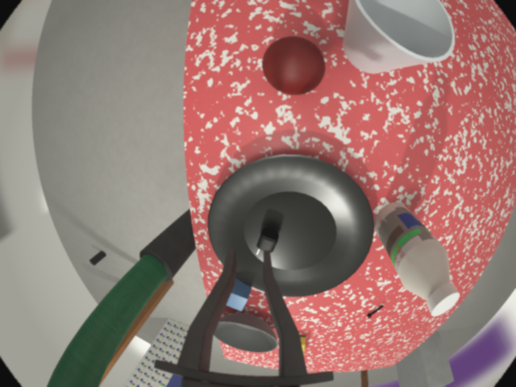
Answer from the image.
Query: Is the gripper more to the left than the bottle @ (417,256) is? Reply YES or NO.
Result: YES
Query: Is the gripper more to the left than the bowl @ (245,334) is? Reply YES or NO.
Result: NO
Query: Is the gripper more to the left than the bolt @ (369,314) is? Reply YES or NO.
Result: YES
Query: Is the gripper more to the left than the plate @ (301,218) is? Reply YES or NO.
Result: YES
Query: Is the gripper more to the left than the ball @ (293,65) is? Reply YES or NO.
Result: YES
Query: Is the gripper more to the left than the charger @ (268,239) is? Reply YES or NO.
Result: YES
